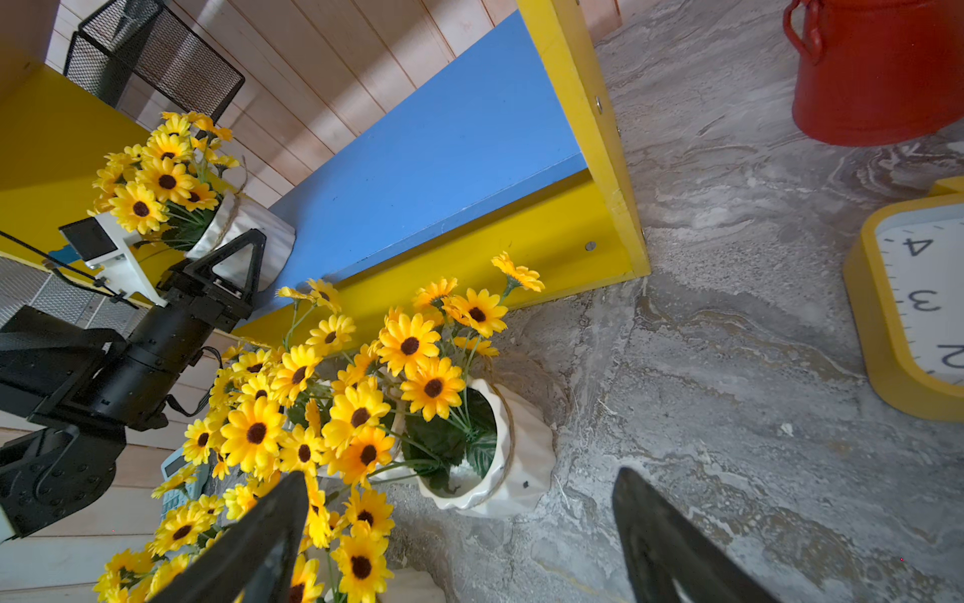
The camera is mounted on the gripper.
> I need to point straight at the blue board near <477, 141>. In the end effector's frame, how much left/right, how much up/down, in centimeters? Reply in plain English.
Move the gripper 0.9 centimeters to the right and 7.2 centimeters up.
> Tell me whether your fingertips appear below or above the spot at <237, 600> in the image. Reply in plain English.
The fingertips appear above the spot at <237, 600> in the image.
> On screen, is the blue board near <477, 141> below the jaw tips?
No.
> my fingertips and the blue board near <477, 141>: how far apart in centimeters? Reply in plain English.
The blue board near <477, 141> is 23.5 centimeters away.
